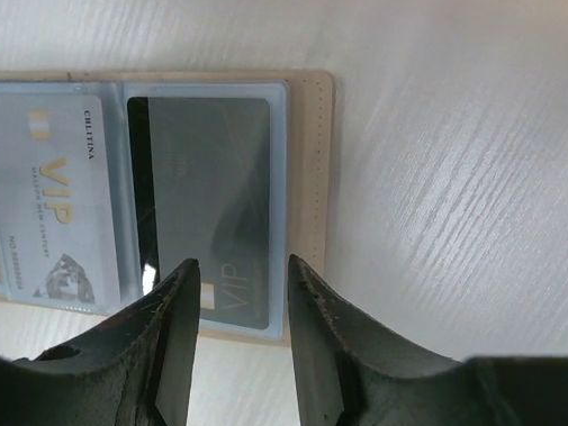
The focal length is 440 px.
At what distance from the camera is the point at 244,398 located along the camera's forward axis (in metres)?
0.193

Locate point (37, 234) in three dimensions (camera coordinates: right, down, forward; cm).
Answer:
(-10.7, 0.9, 18.4)

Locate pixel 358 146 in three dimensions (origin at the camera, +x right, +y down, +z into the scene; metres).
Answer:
(0.026, -0.023, 0.156)

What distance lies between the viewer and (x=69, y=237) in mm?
180

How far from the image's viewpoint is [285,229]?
16.1 cm

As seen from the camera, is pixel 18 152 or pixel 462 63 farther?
pixel 18 152

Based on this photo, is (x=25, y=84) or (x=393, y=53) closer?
(x=393, y=53)

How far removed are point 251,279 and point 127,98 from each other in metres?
0.083

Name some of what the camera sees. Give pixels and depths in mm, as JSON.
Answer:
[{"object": "black VIP card", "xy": [203, 199], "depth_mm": 162}, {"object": "silver VIP card", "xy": [48, 199], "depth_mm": 178}]

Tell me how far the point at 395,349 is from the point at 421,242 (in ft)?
0.289

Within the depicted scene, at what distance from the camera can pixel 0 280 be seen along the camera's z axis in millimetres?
198

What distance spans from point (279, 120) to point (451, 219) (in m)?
0.069

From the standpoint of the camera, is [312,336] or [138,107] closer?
[312,336]

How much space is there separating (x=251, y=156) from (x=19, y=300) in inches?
5.30

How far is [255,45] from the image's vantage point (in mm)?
152

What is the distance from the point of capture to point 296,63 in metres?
0.151

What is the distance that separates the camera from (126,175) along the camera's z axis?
167 mm

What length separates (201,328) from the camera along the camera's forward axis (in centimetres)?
18.4
